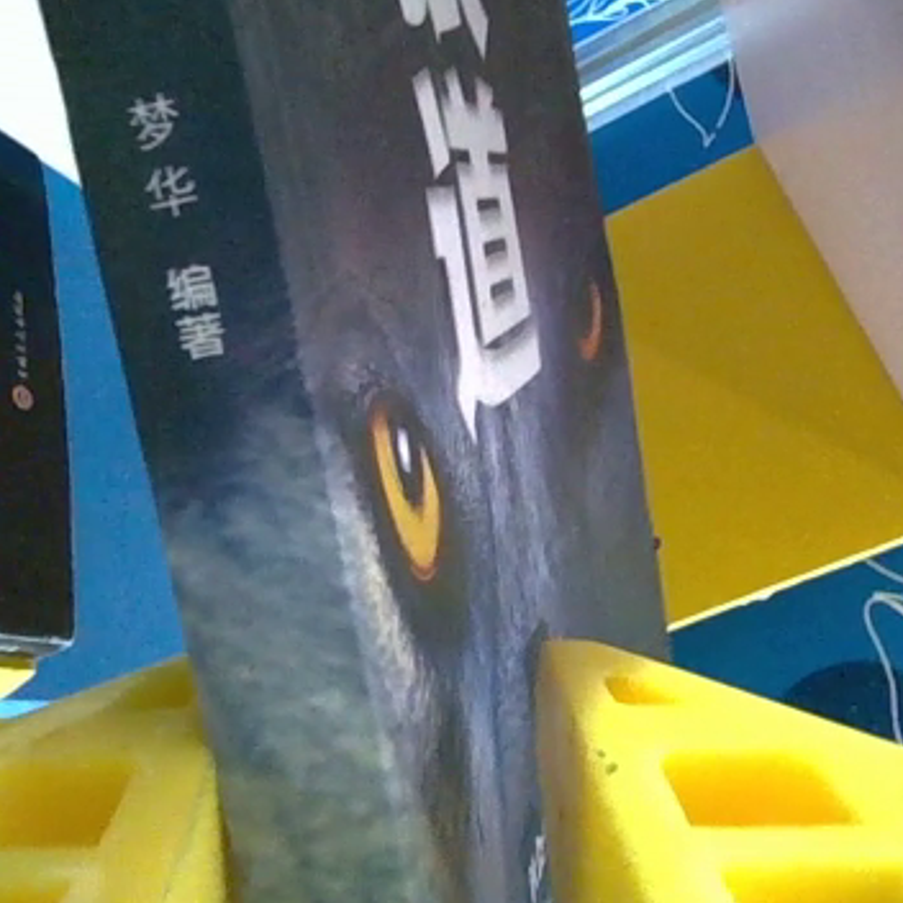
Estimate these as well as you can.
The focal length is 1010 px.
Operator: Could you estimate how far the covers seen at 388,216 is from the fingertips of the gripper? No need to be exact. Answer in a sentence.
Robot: The separation between the fingertips and the covers seen at 388,216 measures 44 millimeters.
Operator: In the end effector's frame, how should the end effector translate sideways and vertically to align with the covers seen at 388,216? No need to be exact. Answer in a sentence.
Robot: It's 2 millimeters to the left and 43 millimeters up in the gripper's frame.
